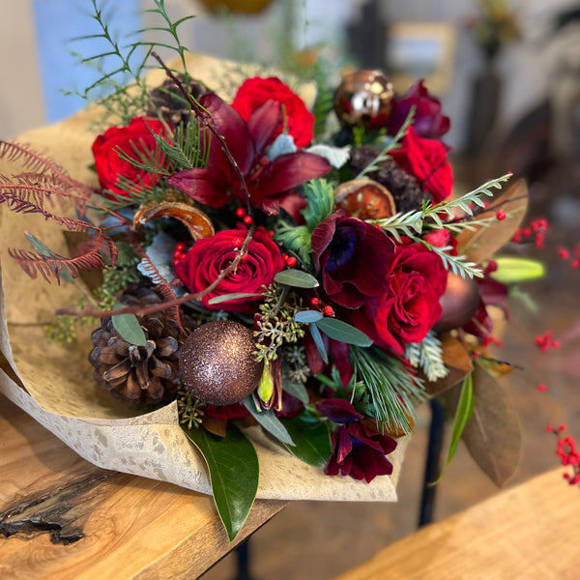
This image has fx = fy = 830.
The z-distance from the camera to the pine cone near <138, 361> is 0.592 m.
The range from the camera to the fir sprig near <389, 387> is 0.621 m.
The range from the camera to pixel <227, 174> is 0.629 m.
